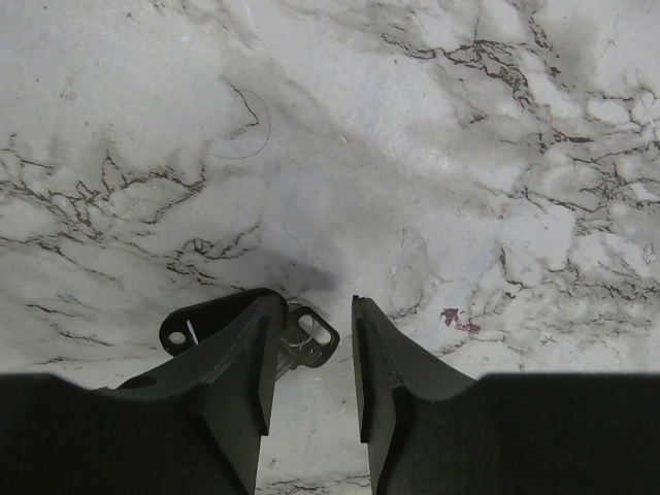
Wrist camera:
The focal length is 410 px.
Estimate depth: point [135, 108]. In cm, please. about 12.2 centimetres
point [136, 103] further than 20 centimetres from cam no
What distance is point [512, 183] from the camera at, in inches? about 6.6 inches
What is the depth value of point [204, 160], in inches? about 5.2 inches
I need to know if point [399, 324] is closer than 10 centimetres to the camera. no
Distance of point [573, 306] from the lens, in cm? about 20.4 centimetres
